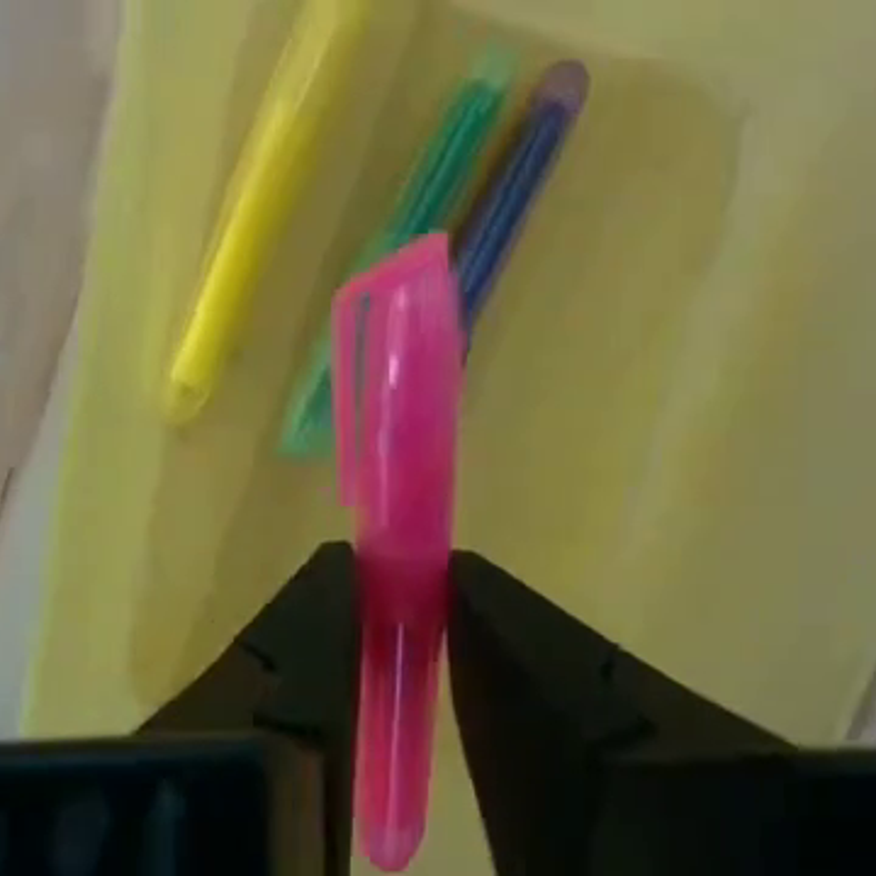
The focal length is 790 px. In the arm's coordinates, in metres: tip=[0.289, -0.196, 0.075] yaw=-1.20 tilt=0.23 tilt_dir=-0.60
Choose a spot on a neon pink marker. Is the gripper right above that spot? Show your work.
Neon pink marker: pixel (400, 463)
Going straight down, the gripper lands at: (410, 583)
Offset right in the image ≈ -0.004 m
Offset up in the image ≈ 0.020 m
Image right, in the arm's axes = (cos(yaw), sin(yaw)) = (cos(-1.20), sin(-1.20)) = (0.362, -0.932)
Image up, in the arm's axes = (-sin(yaw), cos(yaw)) = (0.932, 0.362)
Move = offset right · image right + offset up · image up = -0.004 · (0.362, -0.932) + 0.020 · (0.932, 0.362) = (0.017, 0.011) m
Target = tip + move = (0.289, -0.196) + (0.017, 0.011) = (0.306, -0.185) m
Distance to move = √(0.017² + 0.011²) = 0.02025 m
Lined up (within 0.02 m)? 0.02025 ≥ 0.02, so no
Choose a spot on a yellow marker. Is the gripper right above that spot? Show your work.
Yellow marker: pixel (259, 208)
Going straight down, the gripper lands at: (410, 583)
Offset right in the image ≈ -0.014 m
Offset up in the image ≈ 0.054 m
Image right, in the arm's axes = (cos(yaw), sin(yaw)) = (cos(-1.20), sin(-1.20)) = (0.362, -0.932)
Image up, in the arm's axes = (-sin(yaw), cos(yaw)) = (0.932, 0.362)
Move = offset right · image right + offset up · image up = -0.014 · (0.362, -0.932) + 0.054 · (0.932, 0.362) = (0.045, 0.033) m
Target = tip + move = (0.289, -0.196) + (0.045, 0.033) = (0.334, -0.163) m
Distance to move = √(0.045² + 0.033²) = 0.056 m
Lined up (within 0.02 m)? 0.056 ≥ 0.02, so no
